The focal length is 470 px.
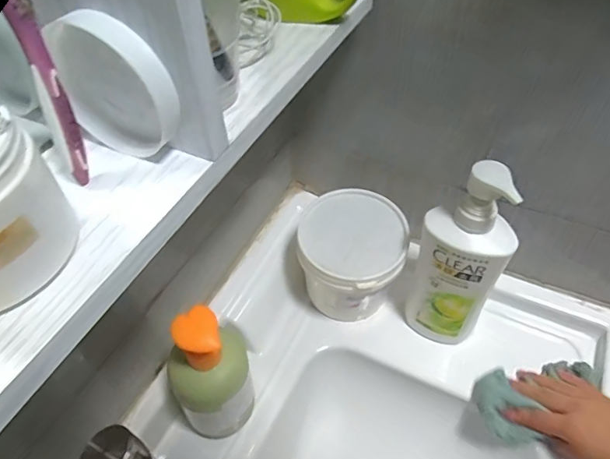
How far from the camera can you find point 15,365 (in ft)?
0.640

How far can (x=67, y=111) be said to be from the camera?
0.236m

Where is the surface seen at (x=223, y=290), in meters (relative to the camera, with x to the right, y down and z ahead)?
(-0.099, 0.074, 0.575)

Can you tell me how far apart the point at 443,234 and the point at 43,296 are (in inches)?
13.54

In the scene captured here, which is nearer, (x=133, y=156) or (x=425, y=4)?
(x=133, y=156)

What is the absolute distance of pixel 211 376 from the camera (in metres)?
0.426

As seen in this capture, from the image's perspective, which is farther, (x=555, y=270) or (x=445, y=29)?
(x=555, y=270)

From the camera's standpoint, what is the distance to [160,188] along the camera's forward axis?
260 millimetres

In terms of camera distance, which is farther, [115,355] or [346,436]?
[346,436]

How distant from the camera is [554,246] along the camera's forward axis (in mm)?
544

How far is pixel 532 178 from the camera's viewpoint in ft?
1.648

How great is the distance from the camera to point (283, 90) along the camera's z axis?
12.34 inches

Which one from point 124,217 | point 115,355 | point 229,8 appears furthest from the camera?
point 115,355

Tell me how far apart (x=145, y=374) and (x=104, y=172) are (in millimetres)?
343

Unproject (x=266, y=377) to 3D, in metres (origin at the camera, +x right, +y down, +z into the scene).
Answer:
(-0.047, 0.179, 0.576)

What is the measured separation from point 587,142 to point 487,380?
273 mm

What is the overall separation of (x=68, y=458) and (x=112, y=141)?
34.6 cm

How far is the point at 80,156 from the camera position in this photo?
24.9 cm

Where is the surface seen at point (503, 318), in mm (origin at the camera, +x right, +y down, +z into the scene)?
(248, 111, 594)

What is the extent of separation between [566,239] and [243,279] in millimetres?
378

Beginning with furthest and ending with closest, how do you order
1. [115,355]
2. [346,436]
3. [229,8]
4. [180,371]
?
[346,436]
[115,355]
[180,371]
[229,8]

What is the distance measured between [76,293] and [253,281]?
1.232ft

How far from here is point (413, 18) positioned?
440mm
